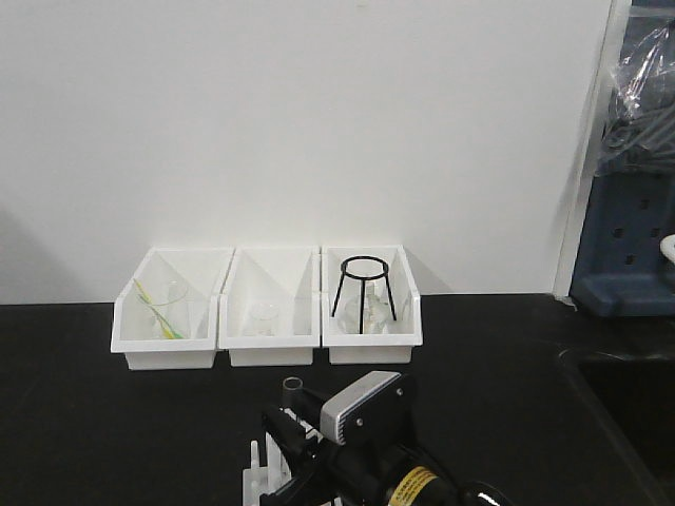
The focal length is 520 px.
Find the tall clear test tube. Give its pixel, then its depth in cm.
(293, 392), 47.2 cm
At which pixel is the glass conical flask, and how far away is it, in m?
(375, 317), 0.910 m
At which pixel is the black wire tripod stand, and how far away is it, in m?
(384, 274), 0.988 m
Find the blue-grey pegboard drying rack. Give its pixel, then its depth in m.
(620, 271), 0.996 m
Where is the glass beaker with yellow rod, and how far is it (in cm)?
(169, 300), 98.5 cm
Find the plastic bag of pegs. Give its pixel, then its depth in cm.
(639, 122), 82.1 cm
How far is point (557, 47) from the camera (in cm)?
85.6
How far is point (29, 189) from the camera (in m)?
0.914
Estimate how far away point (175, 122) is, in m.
0.881
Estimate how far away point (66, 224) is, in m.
0.947
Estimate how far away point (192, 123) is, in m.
0.881
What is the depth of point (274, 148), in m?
0.900
